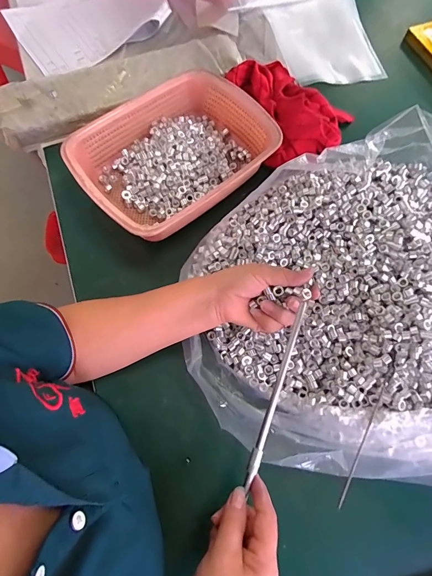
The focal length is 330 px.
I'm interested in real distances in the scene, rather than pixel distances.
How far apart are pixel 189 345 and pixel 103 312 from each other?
11.5 cm

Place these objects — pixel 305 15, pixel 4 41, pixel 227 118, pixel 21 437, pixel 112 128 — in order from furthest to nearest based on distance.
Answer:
pixel 4 41
pixel 305 15
pixel 227 118
pixel 112 128
pixel 21 437

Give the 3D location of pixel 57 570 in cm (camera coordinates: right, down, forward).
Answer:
(-9.6, 17.0, 20.1)

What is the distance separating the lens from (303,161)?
464 mm

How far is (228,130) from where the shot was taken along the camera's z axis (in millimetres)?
590

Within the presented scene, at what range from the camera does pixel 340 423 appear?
392 millimetres

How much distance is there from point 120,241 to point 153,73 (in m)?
0.32

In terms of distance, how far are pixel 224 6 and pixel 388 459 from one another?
0.89 m

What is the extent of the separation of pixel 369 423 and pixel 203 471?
20.9cm

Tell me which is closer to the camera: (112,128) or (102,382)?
(102,382)

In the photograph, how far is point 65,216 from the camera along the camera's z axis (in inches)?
21.44

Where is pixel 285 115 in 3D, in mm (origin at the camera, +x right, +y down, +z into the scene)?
(120, -299, 579)

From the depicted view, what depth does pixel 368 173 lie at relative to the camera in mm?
497

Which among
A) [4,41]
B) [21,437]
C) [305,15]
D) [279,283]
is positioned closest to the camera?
[21,437]

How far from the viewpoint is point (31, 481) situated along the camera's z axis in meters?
0.19

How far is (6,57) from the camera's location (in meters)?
1.04

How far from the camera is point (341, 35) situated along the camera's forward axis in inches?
27.60

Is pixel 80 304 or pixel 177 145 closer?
pixel 80 304

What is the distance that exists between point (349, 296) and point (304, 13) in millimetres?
664

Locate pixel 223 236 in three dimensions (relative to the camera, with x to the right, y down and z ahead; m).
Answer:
(0.011, -0.074, 0.484)

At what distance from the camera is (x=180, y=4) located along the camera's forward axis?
74.2 cm

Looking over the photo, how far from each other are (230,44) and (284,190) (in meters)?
0.35

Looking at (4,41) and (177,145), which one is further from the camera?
(4,41)
